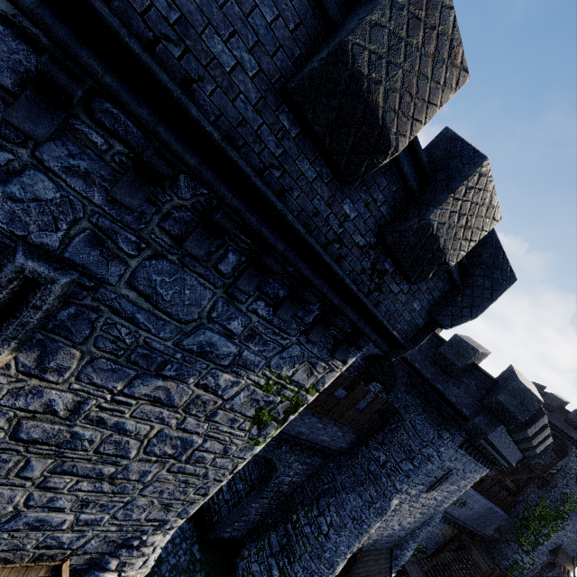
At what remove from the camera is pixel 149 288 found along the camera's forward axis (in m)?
4.17

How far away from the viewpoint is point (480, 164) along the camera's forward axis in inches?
163

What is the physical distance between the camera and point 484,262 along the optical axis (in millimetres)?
6168

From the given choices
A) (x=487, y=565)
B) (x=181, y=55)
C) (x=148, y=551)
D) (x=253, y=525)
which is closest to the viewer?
(x=181, y=55)

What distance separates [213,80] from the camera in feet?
9.45

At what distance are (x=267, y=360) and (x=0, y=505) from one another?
522 cm

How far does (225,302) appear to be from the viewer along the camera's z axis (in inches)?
189

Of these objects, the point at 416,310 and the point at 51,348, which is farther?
the point at 416,310

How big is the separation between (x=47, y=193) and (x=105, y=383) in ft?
9.80

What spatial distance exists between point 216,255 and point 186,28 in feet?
8.31

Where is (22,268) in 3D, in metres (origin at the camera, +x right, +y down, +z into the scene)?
(-3.04, -0.23, 3.30)

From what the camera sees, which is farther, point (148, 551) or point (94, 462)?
point (148, 551)

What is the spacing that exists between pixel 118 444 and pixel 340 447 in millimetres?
12739

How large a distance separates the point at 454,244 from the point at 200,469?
720 centimetres

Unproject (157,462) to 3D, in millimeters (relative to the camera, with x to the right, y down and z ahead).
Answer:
(-2757, 3647, 6062)

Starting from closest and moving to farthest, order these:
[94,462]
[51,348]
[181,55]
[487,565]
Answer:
[181,55] → [51,348] → [94,462] → [487,565]

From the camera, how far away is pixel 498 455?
16.4 meters

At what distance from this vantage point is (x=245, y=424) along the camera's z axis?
6.59 m

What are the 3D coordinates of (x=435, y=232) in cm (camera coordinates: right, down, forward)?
(227, -87, 445)

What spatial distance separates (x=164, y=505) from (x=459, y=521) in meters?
29.9

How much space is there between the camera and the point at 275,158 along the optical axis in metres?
3.48

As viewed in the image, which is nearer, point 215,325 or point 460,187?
point 460,187

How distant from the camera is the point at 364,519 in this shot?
45.6ft
